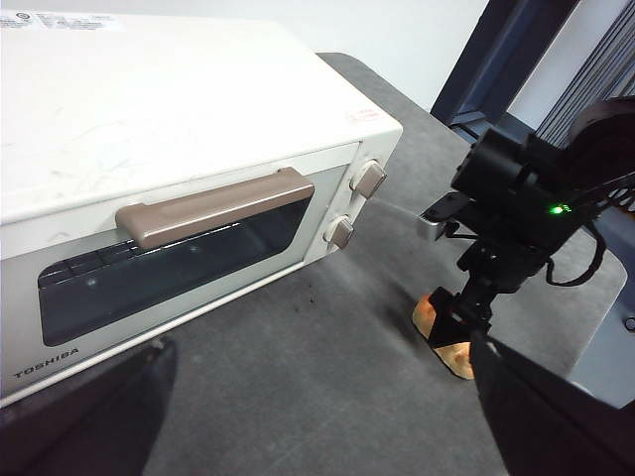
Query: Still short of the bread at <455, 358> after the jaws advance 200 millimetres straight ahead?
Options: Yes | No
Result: Yes
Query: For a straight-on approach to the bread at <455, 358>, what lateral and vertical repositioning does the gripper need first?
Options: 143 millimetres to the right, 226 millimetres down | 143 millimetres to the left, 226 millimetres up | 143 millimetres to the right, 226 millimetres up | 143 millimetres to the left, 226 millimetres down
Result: 143 millimetres to the right, 226 millimetres down
